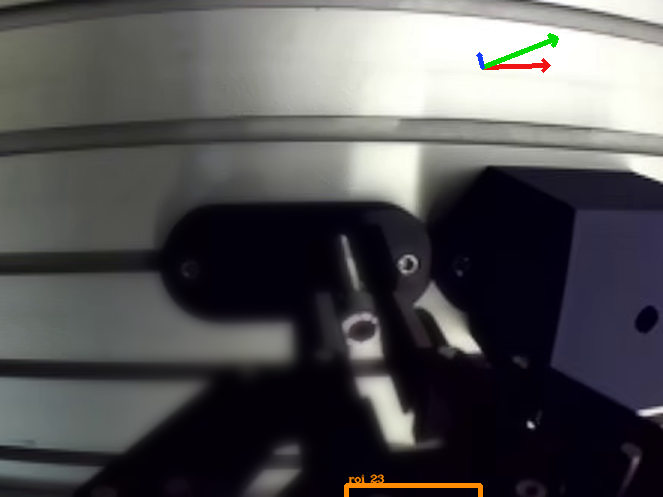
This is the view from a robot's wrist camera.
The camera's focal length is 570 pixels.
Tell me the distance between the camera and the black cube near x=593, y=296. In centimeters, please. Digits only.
16.4
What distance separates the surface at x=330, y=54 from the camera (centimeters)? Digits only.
20.1
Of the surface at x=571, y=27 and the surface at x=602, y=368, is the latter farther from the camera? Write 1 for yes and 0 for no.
0
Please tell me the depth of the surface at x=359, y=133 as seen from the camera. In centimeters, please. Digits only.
21.8
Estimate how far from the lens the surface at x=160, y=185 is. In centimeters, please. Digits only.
20.8
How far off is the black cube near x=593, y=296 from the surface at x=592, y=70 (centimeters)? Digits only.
10.6
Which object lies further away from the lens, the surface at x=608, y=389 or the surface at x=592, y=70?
surface at x=592, y=70
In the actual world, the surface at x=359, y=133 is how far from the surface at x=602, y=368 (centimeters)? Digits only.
12.4
